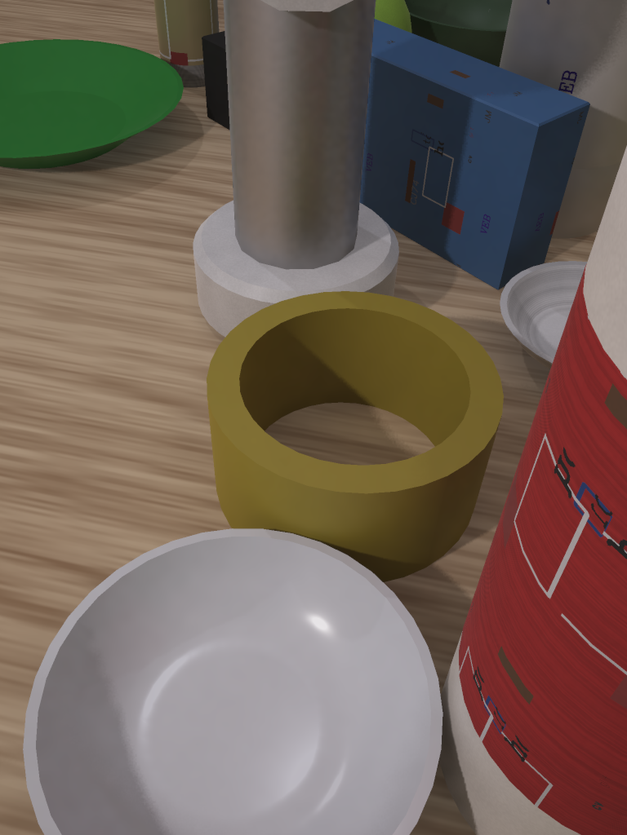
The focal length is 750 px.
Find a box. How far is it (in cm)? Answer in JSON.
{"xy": [465, 154], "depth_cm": 34.4}
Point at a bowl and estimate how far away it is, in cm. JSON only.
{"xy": [235, 698], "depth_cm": 21.6}
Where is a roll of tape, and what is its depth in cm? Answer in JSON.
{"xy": [364, 369], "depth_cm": 29.5}
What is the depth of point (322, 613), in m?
0.23
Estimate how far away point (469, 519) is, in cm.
26.4
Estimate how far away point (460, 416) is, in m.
0.26
